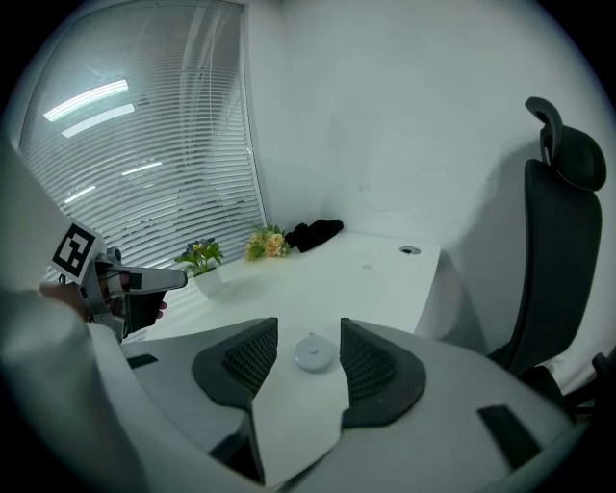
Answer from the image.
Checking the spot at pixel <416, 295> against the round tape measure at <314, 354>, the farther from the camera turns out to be the spot at pixel <416, 295>.
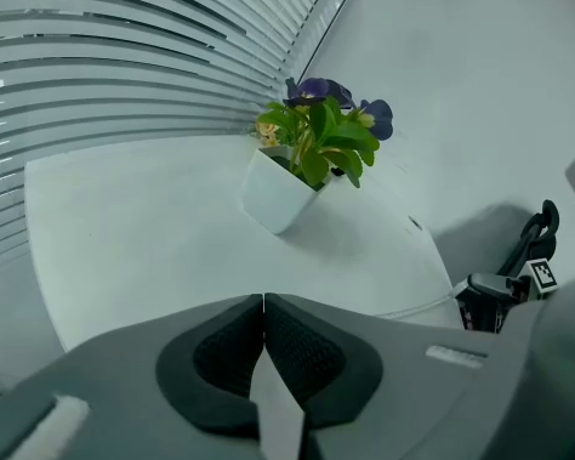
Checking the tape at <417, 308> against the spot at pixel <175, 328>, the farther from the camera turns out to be the tape at <417, 308>.
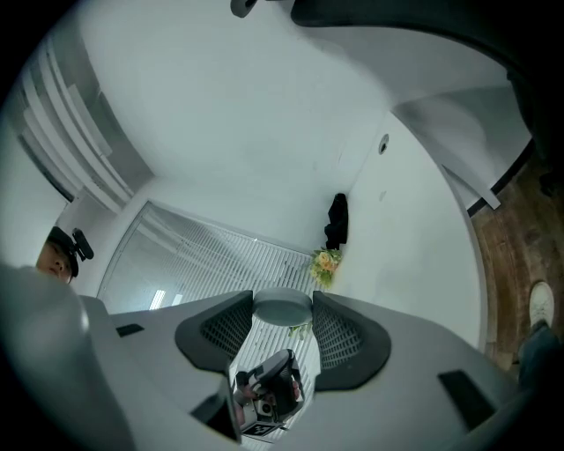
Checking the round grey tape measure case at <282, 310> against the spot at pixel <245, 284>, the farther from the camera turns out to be the spot at pixel <245, 284>.
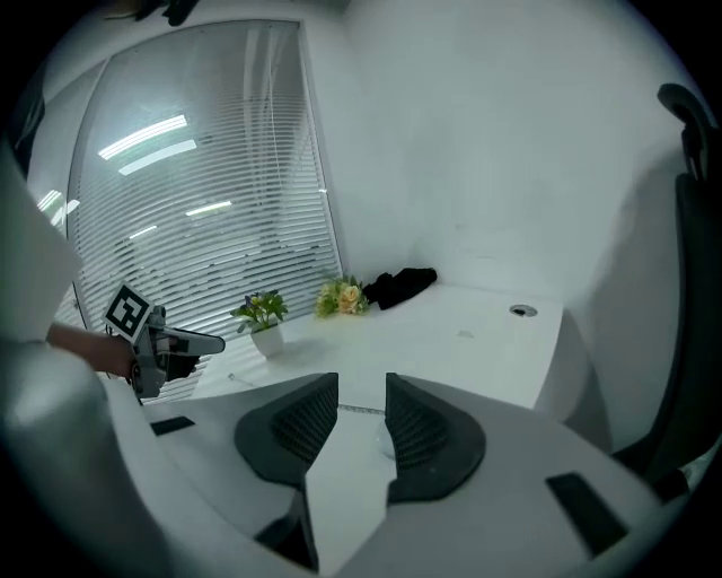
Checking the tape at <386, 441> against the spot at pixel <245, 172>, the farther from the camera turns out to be the spot at pixel <245, 172>.
